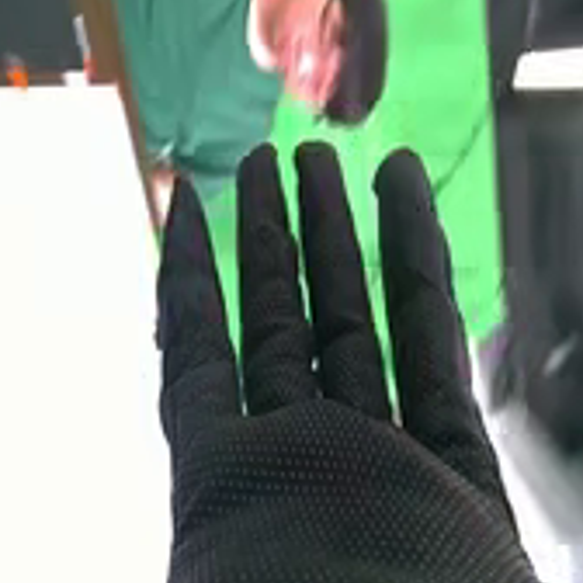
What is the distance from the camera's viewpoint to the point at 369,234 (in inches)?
54.12

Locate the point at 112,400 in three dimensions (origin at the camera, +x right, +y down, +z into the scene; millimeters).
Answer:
(-145, 50, 328)

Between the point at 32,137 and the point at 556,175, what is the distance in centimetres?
252.8

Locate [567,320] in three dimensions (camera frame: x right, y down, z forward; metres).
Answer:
(1.643, 0.100, 2.247)

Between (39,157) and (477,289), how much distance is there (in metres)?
1.466

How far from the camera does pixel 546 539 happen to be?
2377 mm

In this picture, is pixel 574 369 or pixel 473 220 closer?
pixel 473 220

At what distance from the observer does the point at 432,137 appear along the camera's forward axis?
4.457 feet

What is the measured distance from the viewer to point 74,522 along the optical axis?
25.8 centimetres

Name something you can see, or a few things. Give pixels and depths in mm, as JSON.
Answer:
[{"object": "white sheet", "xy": [39, 366], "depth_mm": 252}]

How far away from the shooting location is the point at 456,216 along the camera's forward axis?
1.392m

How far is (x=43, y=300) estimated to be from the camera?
266mm

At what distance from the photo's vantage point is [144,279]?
437mm

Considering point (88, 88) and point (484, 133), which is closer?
point (88, 88)

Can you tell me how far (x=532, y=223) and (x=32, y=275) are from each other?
270.8 centimetres

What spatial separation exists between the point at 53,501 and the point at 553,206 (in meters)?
2.583

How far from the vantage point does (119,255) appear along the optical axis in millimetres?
389

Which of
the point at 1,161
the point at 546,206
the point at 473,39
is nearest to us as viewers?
the point at 1,161
